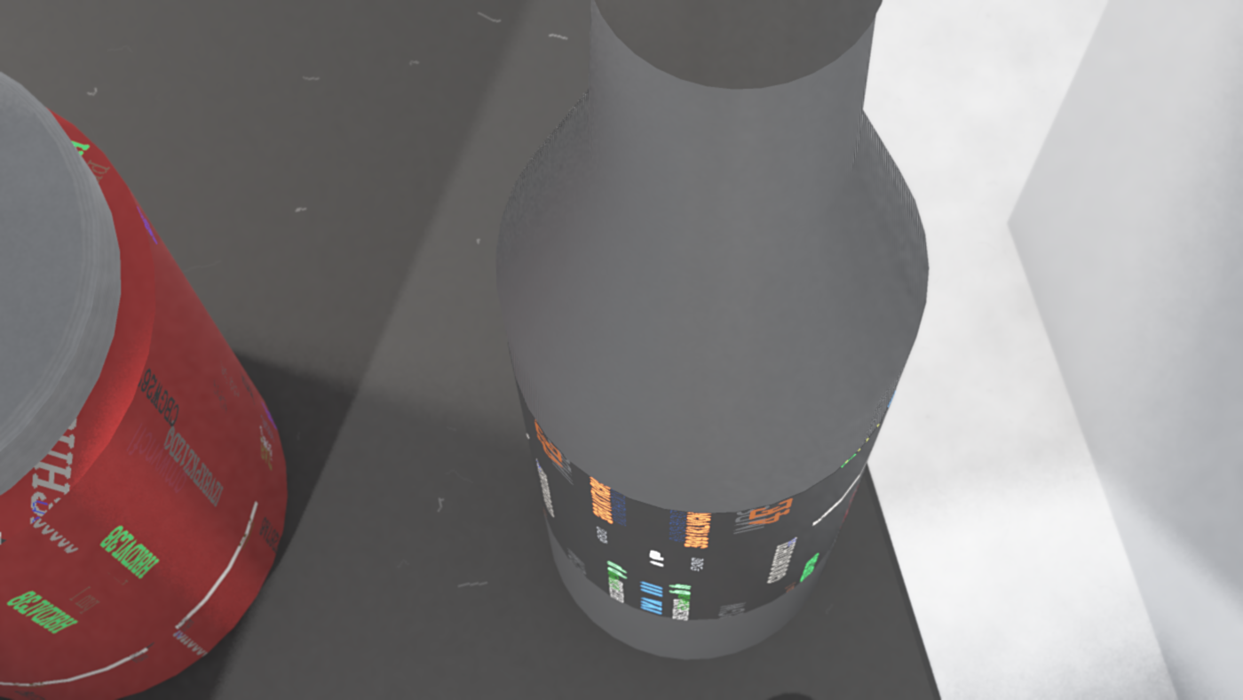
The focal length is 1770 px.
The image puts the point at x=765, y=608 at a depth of 13.1 inches.
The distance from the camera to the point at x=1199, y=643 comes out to 43.5 inches.
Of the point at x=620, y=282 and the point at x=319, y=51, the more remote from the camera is the point at x=319, y=51.
